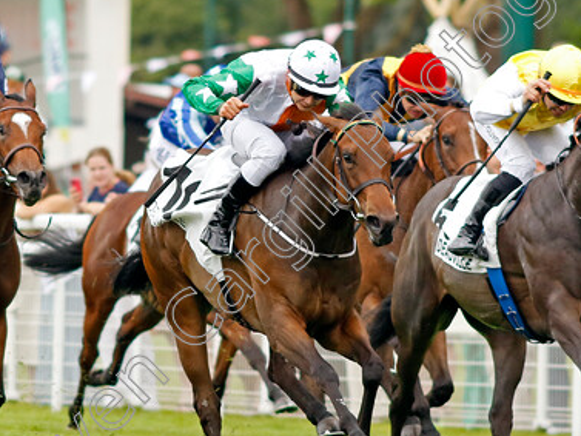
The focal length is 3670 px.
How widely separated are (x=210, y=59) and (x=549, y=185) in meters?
36.9

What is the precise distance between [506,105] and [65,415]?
6.73 meters

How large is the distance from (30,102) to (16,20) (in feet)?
92.2

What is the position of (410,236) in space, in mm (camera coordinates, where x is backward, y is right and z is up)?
(-17322, 566, -87)

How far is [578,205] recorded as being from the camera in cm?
1529

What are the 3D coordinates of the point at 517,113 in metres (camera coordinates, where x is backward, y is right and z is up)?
(-16.31, 1.00, 0.46)

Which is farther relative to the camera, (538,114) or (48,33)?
(48,33)

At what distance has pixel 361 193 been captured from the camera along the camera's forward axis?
14474mm

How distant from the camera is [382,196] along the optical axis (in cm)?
1434

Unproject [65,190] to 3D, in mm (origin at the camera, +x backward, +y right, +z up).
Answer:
(-39199, -2404, 296)

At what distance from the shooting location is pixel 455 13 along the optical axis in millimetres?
44289

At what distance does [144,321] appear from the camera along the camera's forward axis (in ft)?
66.3

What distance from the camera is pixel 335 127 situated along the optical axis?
1506 cm

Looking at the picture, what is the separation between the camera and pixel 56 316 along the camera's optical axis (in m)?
22.9

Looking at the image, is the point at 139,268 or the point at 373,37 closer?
the point at 139,268

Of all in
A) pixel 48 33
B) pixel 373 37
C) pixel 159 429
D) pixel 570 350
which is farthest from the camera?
pixel 373 37

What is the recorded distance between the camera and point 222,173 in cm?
1643

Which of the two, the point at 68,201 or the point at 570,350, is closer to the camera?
the point at 570,350

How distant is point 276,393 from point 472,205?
3.87 meters

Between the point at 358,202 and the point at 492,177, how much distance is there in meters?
2.04

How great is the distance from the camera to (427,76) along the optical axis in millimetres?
18627

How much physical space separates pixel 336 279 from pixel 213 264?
1.01 metres

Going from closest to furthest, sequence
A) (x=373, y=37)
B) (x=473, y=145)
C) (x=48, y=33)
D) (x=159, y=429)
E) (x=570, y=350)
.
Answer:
1. (x=570, y=350)
2. (x=473, y=145)
3. (x=159, y=429)
4. (x=48, y=33)
5. (x=373, y=37)
